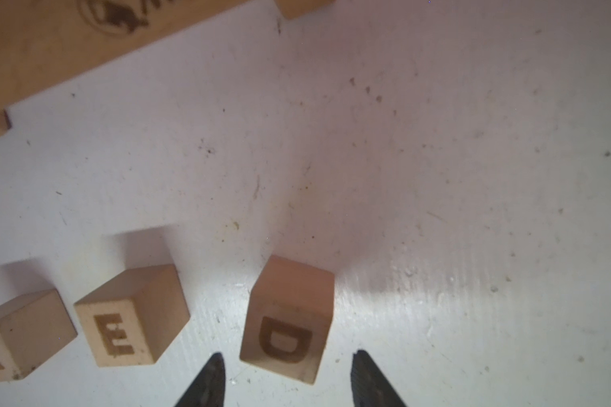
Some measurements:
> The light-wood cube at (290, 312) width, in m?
approximately 0.029 meters
